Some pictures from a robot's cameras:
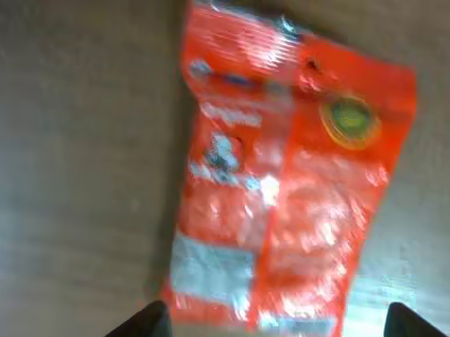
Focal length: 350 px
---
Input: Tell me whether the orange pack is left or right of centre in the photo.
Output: right
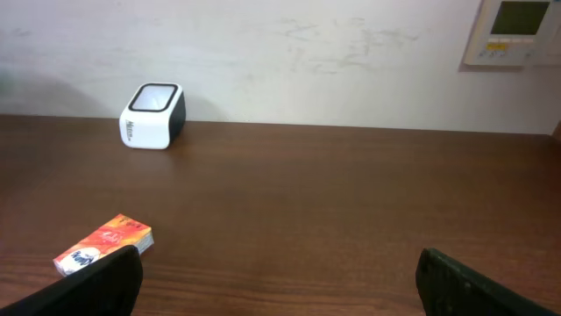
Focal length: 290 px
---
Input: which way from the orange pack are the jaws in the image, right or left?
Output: right
